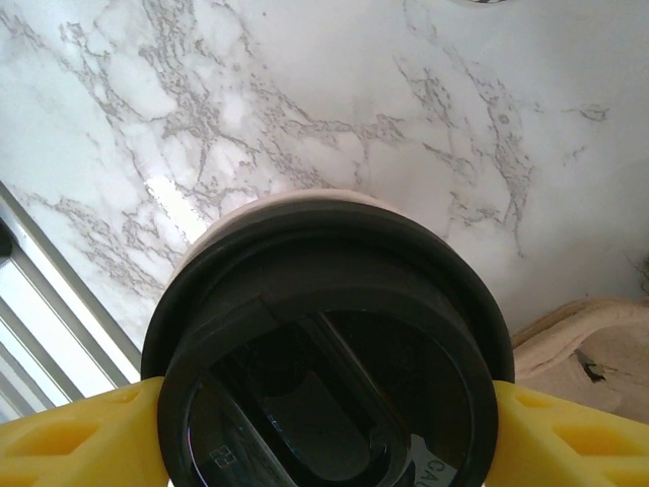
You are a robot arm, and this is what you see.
[request] From this vantage point, how far off is the surface at column 545, row 374, in cm?
[reply] 20.9
[request] Please report the distance between the lens and the surface at column 442, row 316. Give it in cm.
[reply] 7.4
[request] what is distance of the surface at column 24, row 114 to the camera
Give it in cm.
[reply] 20.8
